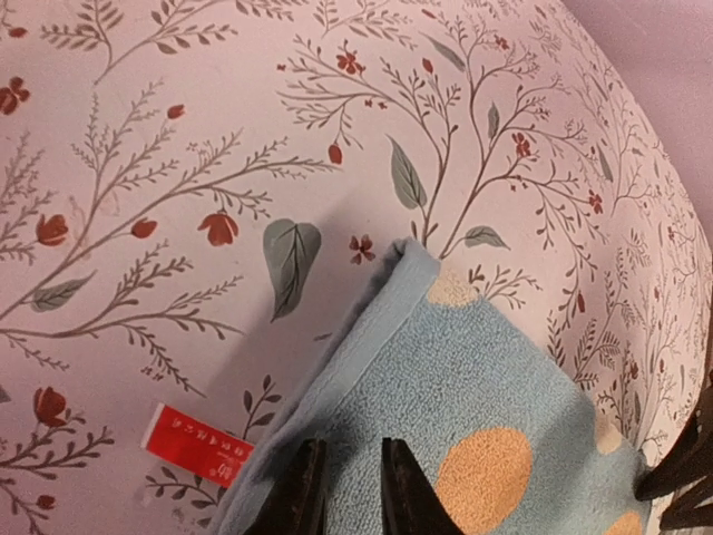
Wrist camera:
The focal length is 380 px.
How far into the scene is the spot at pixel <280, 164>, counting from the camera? roughly 12.9 cm
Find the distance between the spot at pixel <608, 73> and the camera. roughly 31.3 cm
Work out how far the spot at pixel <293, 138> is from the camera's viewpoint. roughly 13.3 cm
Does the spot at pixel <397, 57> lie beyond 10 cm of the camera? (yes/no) yes
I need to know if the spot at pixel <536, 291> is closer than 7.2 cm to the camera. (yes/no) no
